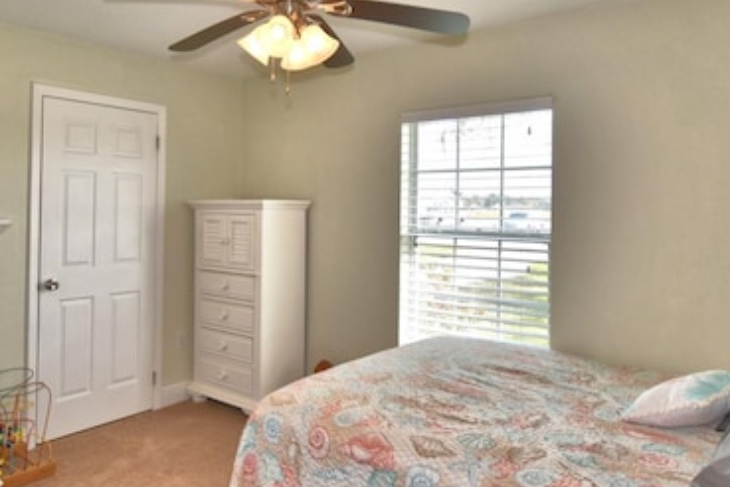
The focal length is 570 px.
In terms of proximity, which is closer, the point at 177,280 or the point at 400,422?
the point at 400,422

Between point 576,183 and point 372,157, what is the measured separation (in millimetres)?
1274

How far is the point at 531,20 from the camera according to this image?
3.03 meters

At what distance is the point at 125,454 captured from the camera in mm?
3190

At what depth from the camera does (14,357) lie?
10.4ft

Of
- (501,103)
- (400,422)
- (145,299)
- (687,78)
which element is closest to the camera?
(400,422)

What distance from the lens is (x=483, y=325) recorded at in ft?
10.8

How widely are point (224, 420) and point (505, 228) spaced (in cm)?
214

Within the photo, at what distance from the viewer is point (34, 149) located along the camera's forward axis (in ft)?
10.3

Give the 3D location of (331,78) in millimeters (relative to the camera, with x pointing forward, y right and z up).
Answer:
(3826, -238, 1145)

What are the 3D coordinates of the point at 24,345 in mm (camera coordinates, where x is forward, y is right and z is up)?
(3189, -1952, -576)

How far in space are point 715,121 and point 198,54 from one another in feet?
9.52

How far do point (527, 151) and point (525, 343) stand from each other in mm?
1037

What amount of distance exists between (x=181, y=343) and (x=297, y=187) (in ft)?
4.55

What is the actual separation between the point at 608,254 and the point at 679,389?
98 cm

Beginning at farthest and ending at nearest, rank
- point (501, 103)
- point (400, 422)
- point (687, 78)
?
1. point (501, 103)
2. point (687, 78)
3. point (400, 422)

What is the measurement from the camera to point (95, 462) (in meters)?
3.08

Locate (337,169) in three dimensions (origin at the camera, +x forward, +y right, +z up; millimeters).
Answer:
(3826, -196, 514)

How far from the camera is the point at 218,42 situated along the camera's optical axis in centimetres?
329

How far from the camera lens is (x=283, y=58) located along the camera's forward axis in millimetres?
1917

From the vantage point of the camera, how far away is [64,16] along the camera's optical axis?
289 cm

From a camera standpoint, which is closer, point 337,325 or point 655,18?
point 655,18
